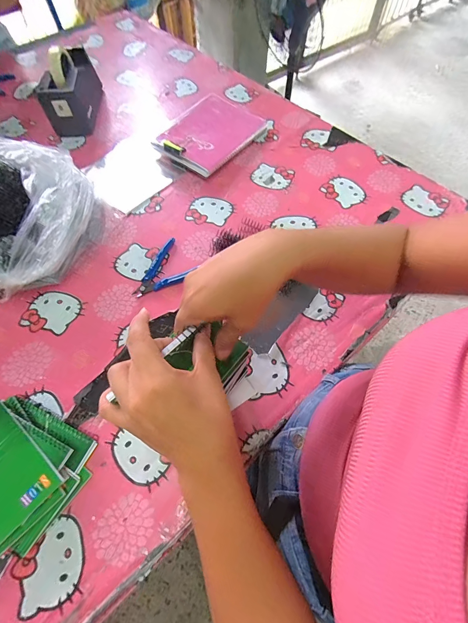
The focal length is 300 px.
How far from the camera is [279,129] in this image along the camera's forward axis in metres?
0.689

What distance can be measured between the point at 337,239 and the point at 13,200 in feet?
1.596

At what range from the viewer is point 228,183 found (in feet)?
1.973

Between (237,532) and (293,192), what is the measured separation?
549mm

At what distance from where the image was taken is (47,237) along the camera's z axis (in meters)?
0.421

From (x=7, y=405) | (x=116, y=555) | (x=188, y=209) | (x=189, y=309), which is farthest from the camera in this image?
(x=188, y=209)

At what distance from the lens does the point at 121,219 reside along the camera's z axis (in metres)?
0.557

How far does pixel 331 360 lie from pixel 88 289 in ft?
1.281

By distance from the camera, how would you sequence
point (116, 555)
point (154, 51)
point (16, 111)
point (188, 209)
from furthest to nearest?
point (154, 51) → point (16, 111) → point (188, 209) → point (116, 555)

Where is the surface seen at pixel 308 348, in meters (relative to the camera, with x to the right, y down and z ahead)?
(0.107, 0.053, 0.436)

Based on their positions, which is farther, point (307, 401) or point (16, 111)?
point (16, 111)

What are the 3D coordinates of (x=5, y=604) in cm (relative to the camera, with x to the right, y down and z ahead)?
(-23.5, 30.1, 31.0)

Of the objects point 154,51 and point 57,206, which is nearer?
point 57,206

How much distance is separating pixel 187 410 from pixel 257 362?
8.77 inches

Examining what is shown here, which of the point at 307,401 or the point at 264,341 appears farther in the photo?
the point at 264,341

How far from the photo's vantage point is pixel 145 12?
1.334 meters

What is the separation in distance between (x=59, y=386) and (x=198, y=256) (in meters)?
0.284

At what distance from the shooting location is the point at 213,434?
0.219m

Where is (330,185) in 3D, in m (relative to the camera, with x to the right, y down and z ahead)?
(0.191, -0.250, 0.599)

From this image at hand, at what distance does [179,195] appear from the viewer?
585 millimetres

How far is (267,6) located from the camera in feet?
4.886

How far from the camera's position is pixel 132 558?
325 millimetres

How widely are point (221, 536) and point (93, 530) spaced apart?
0.669 feet
